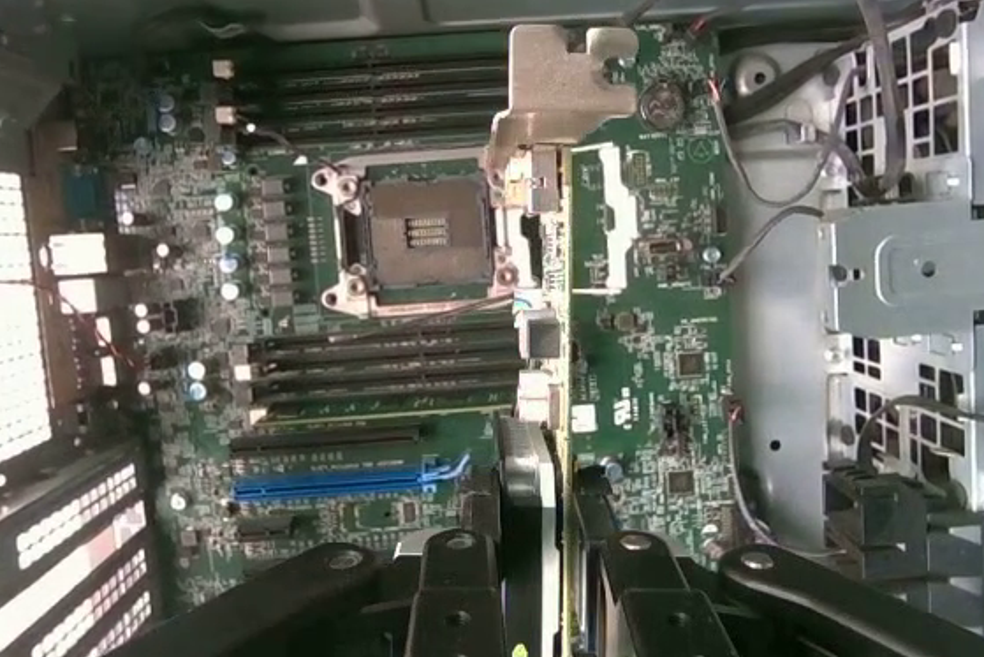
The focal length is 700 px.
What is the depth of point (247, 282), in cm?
32.6
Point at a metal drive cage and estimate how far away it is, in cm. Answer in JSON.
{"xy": [949, 266], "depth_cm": 25.5}
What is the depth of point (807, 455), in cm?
35.5
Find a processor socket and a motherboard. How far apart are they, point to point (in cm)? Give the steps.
Processor socket: at (416, 226), depth ~ 32.5 cm
Motherboard: at (676, 363), depth ~ 33.5 cm
Gap in the image plane ~ 14.1 cm
Depth gap = 33.5 - 32.5 = 1.0 cm
Total distance = sqrt(gap in the image plane**2 + depth gap**2) = sqrt(14.1**2 + 1.0**2) = 14.1 cm
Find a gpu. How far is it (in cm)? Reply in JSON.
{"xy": [539, 488], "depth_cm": 13.7}
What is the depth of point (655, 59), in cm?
32.5
